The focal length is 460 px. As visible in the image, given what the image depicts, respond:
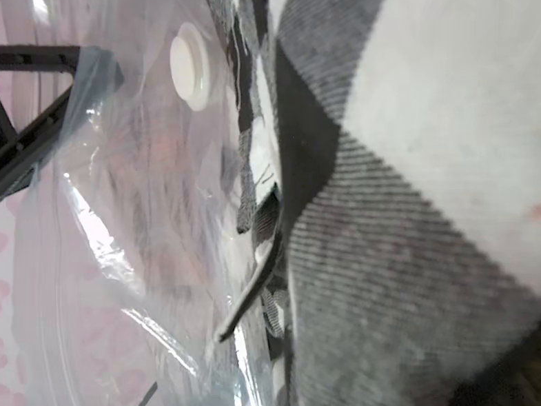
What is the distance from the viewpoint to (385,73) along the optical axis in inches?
2.32

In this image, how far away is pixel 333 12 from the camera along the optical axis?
0.203 feet

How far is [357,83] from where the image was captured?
2.44 inches

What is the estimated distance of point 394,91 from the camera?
0.059 metres

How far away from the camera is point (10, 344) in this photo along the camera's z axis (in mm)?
805

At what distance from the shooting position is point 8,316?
0.797 m

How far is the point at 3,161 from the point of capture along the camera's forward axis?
207mm

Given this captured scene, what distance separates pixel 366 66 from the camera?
2.38 inches

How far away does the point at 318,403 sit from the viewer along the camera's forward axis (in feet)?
0.237
